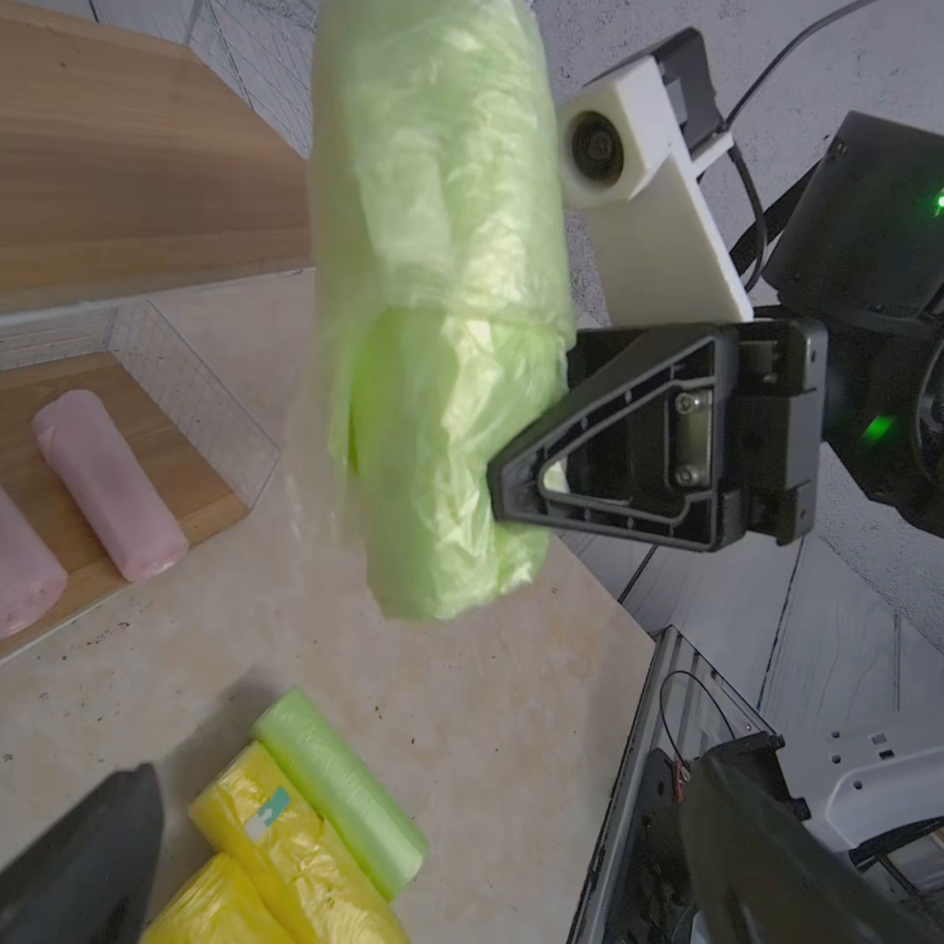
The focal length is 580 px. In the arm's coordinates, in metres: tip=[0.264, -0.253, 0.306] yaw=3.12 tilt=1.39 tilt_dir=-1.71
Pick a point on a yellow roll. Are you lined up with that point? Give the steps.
Yellow roll: pixel (258, 821)
Going straight down, the gripper lands: below the image
Error right in the image ≈ 0.054 m
Error up in the image ≈ 0.082 m
Image right, in the arm's axes = (cos(yaw), sin(yaw)) = (cos(3.12), sin(3.12)) = (-1.000, 0.022)
Image up, in the arm's axes = (-sin(yaw), cos(yaw)) = (-0.022, -1.000)
Move = error right × image right + error up × image up = 0.054 × (-1.000, 0.022) + 0.082 × (-0.022, -1.000) = (-0.056, -0.081) m
New position = tip + move = (0.264, -0.253) + (-0.056, -0.081) = (0.208, -0.334) m
Distance to move = √((-0.056)² + (-0.081)²) = 0.098 m
Lined up (within 0.02 m)? 0.098 ≥ 0.02, so no
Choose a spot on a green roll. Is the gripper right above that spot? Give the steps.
Green roll: pixel (383, 839)
Going straight down, the gripper lands: below the image
Error right in the image ≈ 0.133 m
Error up in the image ≈ 0.089 m
Image right, in the arm's axes = (cos(yaw), sin(yaw)) = (cos(3.12), sin(3.12)) = (-1.000, 0.022)
Image up, in the arm's axes = (-sin(yaw), cos(yaw)) = (-0.022, -1.000)
Move = error right × image right + error up × image up = 0.133 × (-1.000, 0.022) + 0.089 × (-0.022, -1.000) = (-0.135, -0.086) m
New position = tip + move = (0.264, -0.253) + (-0.135, -0.086) = (0.129, -0.339) m
Distance to move = √((-0.135)² + (-0.086)²) = 0.160 m
Lined up (within 0.02 m)? 0.160 ≥ 0.02, so no
